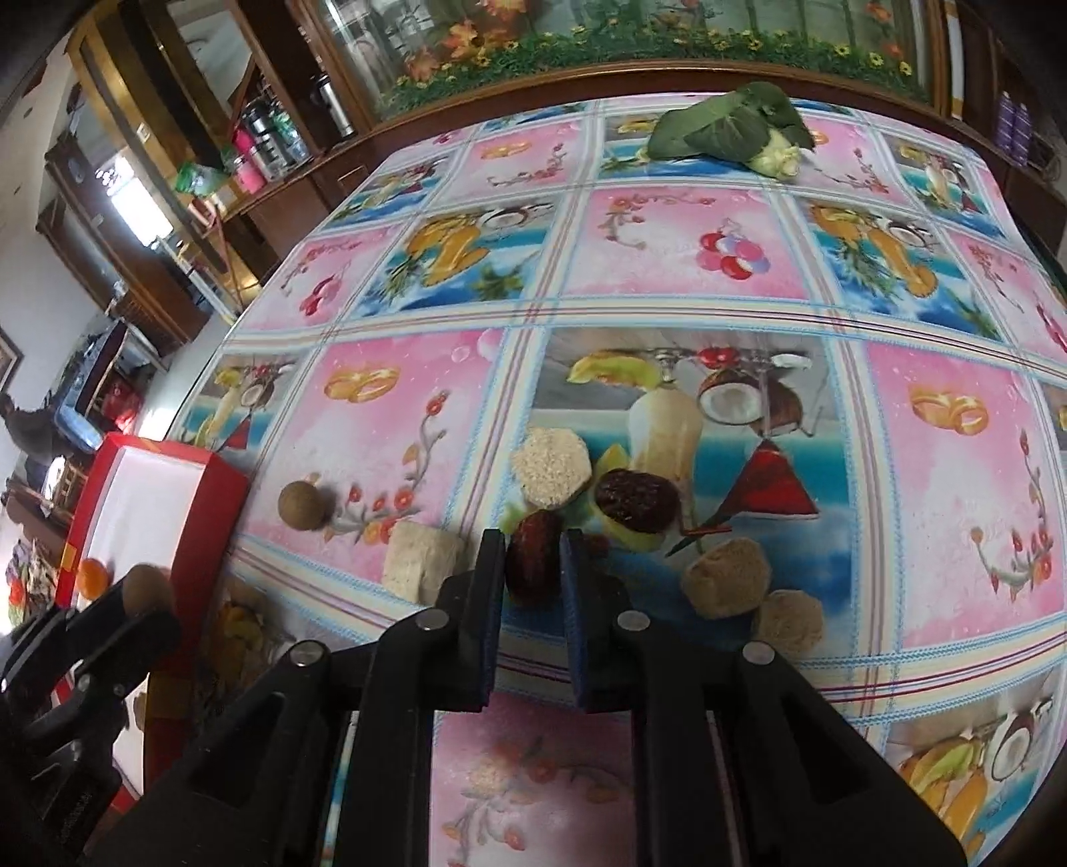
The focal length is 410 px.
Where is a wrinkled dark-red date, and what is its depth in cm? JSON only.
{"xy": [532, 563], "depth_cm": 11.6}
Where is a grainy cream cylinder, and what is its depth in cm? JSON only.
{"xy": [550, 467], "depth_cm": 13.1}
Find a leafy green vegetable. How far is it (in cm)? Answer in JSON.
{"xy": [727, 131], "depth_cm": 21.0}
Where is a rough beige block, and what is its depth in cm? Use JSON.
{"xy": [419, 567], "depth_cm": 11.6}
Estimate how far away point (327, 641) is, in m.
0.132
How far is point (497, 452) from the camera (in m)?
0.156
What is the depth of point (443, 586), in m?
0.092
